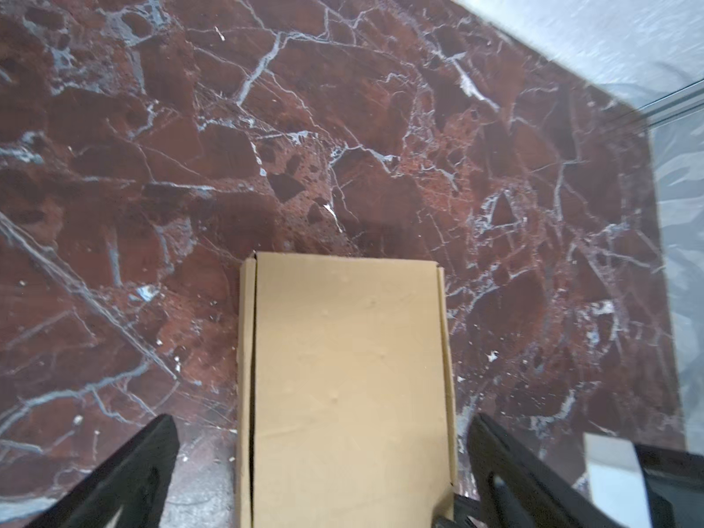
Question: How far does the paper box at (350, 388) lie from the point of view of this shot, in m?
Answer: 0.197 m.

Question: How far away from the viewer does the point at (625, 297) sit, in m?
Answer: 0.476 m.

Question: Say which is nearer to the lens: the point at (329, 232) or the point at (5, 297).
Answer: The point at (5, 297).

